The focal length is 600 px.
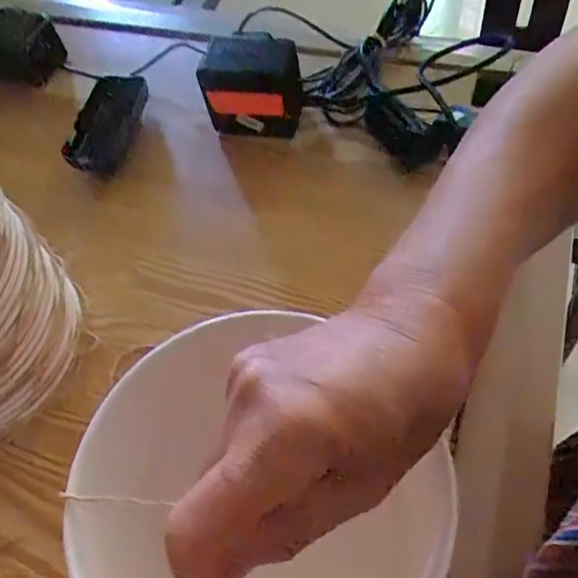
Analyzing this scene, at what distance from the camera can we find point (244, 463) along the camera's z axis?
186 millimetres

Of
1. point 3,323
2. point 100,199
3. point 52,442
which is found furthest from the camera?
point 100,199

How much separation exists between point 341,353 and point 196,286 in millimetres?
283

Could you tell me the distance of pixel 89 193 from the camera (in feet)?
1.75

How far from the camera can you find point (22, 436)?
42.8 centimetres

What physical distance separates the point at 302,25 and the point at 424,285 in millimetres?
430

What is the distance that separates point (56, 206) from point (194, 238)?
0.13 metres

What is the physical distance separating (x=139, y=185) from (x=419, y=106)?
25.2 cm

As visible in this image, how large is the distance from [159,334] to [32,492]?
0.14 m

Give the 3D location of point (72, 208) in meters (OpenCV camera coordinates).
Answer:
(-0.189, -0.070, 0.525)

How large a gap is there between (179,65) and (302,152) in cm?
16.3

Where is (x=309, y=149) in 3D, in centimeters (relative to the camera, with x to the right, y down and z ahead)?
(1.8, -12.4, 53.3)

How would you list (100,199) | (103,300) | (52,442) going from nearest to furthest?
(52,442) < (103,300) < (100,199)

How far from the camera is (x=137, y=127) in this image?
0.57 meters

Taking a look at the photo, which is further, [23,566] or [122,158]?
[122,158]

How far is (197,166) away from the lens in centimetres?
55.4

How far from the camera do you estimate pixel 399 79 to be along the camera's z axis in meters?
0.59

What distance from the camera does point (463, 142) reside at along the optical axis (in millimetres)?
293

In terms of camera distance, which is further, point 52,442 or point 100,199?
point 100,199

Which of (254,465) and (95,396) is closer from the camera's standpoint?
(254,465)

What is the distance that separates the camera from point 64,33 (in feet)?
2.27

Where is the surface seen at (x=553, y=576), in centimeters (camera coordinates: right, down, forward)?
(13.5, 14.7, 30.8)

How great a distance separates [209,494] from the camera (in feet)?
0.61
